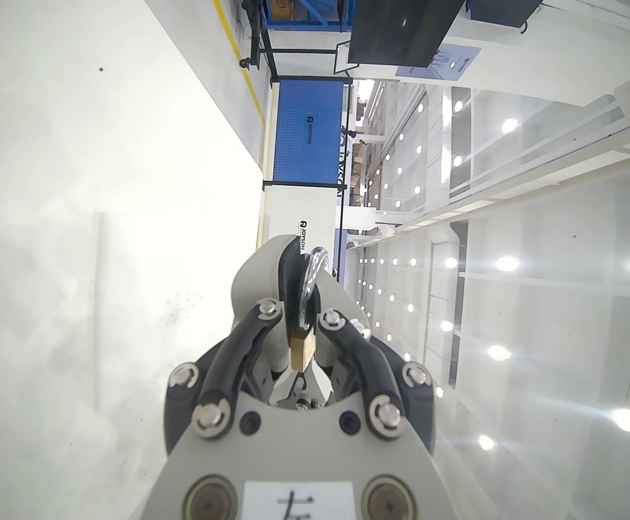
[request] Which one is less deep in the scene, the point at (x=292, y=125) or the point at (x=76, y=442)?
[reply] point at (x=76, y=442)
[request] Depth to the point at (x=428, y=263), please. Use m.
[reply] 5.74
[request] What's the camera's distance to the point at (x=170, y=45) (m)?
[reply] 0.25
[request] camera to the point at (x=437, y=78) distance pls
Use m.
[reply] 2.74
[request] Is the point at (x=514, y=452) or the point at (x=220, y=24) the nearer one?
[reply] point at (x=220, y=24)
